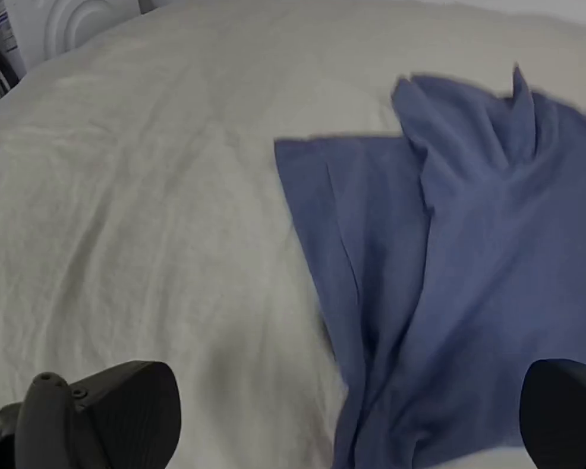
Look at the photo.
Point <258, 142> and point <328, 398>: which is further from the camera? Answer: point <258, 142>
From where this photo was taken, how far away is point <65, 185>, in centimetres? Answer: 29.8 centimeters
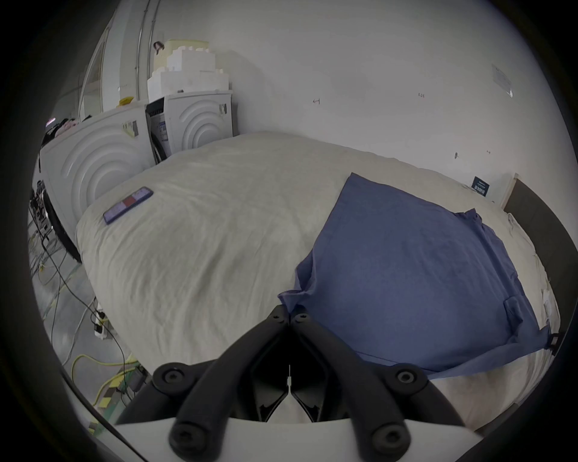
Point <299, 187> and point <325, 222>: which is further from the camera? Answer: point <299, 187>
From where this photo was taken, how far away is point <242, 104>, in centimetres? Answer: 104.7 centimeters
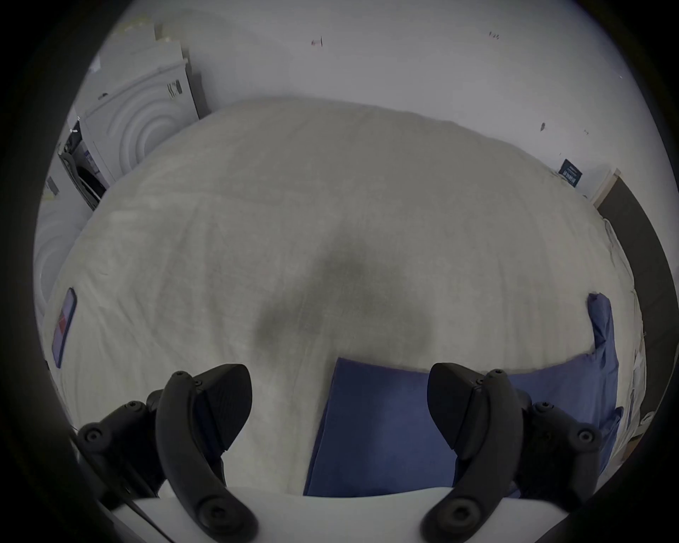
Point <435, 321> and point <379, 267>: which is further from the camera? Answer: point <379, 267>
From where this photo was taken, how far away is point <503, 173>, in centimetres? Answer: 33.8 centimeters
